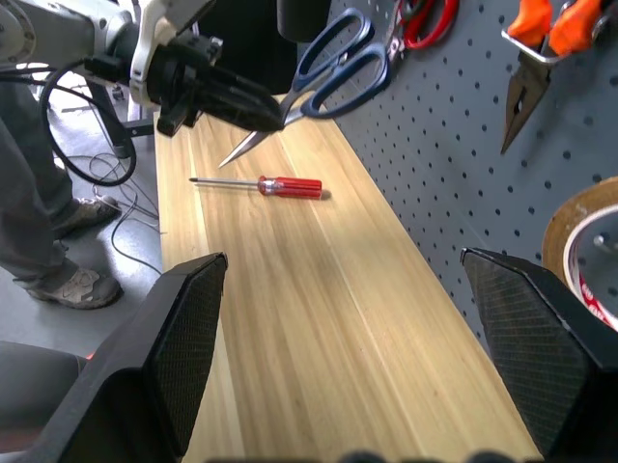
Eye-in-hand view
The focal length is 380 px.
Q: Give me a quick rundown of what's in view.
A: A light wooden bench runs alongside a perforated pegboard, with a screwdriver lying on the bench and pliers, scissors and a roll of tape by the board. Another robot arm reaches in at the upper left, by the blue-handled scissors. Two dark gripper fingers frame the bottom of the shot, and someone's legs and shoes show on the left.
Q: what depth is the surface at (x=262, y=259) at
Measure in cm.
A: 43.6 cm.
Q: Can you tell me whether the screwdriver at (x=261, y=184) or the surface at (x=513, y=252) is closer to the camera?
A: The surface at (x=513, y=252).
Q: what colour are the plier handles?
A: Orange
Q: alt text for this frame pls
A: A wrist-camera view of a wooden workbench beside a pegboard hung with tools, with another robot arm near a pair of scissors.
